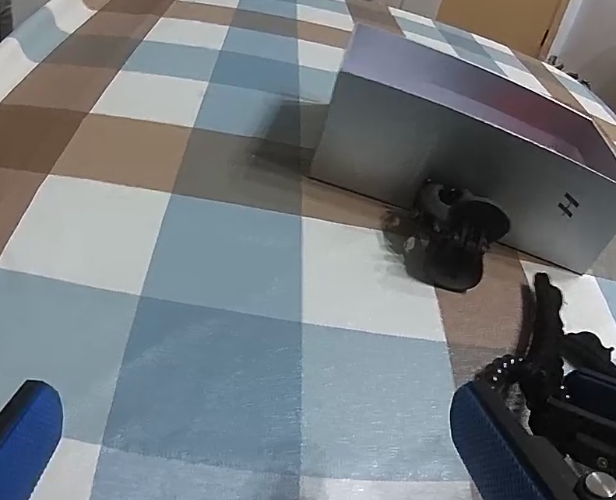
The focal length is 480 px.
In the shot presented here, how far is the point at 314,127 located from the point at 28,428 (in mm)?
252

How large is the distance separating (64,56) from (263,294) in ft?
0.83

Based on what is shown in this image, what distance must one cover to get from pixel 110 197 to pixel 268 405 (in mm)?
122

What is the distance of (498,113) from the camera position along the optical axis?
0.995ft

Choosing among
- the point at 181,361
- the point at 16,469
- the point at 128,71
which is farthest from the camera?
the point at 128,71

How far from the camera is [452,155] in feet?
0.76

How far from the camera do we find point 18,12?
28.1cm

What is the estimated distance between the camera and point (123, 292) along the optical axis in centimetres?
17.4

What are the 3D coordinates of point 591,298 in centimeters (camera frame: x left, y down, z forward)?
(-17.1, 2.8, 25.0)

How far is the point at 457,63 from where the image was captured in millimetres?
289

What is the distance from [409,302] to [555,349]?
2.85 inches

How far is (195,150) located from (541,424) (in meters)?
0.21

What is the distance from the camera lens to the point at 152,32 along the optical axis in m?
0.36

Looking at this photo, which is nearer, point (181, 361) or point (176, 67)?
point (181, 361)

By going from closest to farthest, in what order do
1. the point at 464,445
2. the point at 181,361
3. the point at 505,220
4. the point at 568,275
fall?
the point at 464,445 → the point at 181,361 → the point at 505,220 → the point at 568,275

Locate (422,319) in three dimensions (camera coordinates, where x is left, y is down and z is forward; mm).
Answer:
(-50, 30, 205)

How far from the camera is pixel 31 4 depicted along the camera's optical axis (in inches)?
11.68

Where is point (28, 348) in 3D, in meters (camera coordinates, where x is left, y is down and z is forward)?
(0.097, 0.035, 0.145)

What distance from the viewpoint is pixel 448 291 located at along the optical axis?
0.22 metres

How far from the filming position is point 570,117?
11.53 inches

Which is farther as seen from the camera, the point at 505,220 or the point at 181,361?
the point at 505,220

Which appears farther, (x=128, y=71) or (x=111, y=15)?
(x=111, y=15)
